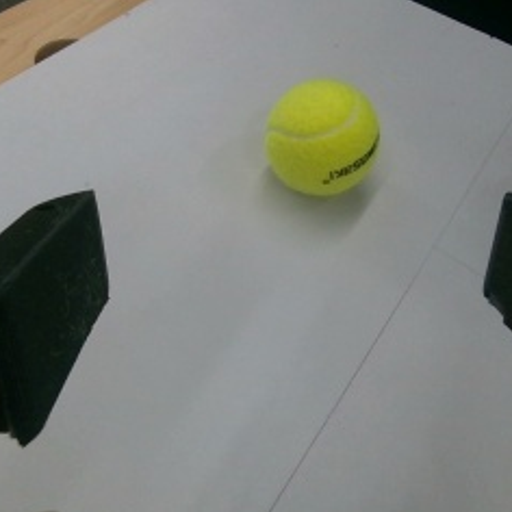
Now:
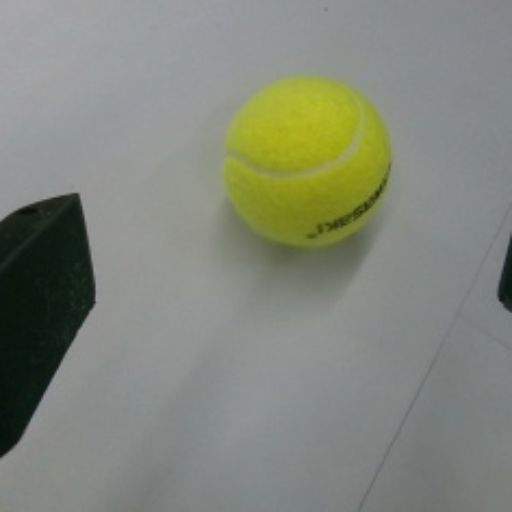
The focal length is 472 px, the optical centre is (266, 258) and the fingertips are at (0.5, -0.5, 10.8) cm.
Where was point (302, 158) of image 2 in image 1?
[318, 125]
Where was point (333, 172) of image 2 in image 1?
[339, 134]
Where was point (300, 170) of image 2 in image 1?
[317, 133]
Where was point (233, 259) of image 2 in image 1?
[271, 208]
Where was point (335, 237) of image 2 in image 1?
[342, 186]
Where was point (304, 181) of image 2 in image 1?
[320, 140]
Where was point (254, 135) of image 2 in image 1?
[287, 114]
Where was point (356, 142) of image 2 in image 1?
[354, 116]
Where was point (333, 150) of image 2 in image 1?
[338, 120]
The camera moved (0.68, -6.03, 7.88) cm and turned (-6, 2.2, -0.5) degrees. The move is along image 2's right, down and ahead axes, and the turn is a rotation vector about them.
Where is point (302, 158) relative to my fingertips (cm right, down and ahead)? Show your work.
Match in image 1: (318, 125)
Lens distortion: small
Without the rotation = (318, 125) rotated by (6, -2.2, 0.5) degrees = (303, 71)
Shift in y = 71 - 158 = -87 px
Pixels from centre = 71 - 258 = -187 px
Depth = (focal length × move down - pixels from centre × move ahead) / shift = (472 × (-6.03) - (-187) × 7.88) / (-87) = (-2846.16 - (-1473.56)) / (-87) = -1372.6 / (-87) = 15.8 cm
Right of the camera = (x - centre x) × depth / focal length = (302 - 266) × 15.8 / 472 = 1.2 cm
Down from the camera = (y - centre y) × depth / focal length = (158 - 258) × 15.8 / 472 = -3.3 cm
From the fingertips = (right, down, depth) - fingertips = (1.2, -3.3, 15.8) - (0.5, -0.5, 10.8) = (0.7, -2.8, 5.0) cm
If I closed now, would that point be between the fingertips? no
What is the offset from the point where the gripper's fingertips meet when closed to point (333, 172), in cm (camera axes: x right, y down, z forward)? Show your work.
Match in image 1: (339, 134)
Lens distortion: small
Without the rotation = (339, 134) rotated by (6, -2.2, 0.5) degrees = (324, 81)
Shift in y = 81 - 172 = -91 px
Pixels from centre = 81 - 258 = -177 px
Depth = (focal length × move down - pixels from centre × move ahead) / shift = (472 × (-6.03) - (-177) × 7.88) / (-91) = (-2846.16 - (-1394.76)) / (-91) = -1451.4 / (-91) = 15.9 cm
Right of the camera = (x - centre x) × depth / focal length = (333 - 266) × 15.9 / 472 = 2.3 cm
Down from the camera = (y - centre y) × depth / focal length = (172 - 258) × 15.9 / 472 = -2.9 cm
From the fingertips = (right, down, depth) - fingertips = (2.3, -2.9, 15.9) - (0.5, -0.5, 10.8) = (1.8, -2.4, 5.1) cm
If I closed now, would that point be between the fingertips? no
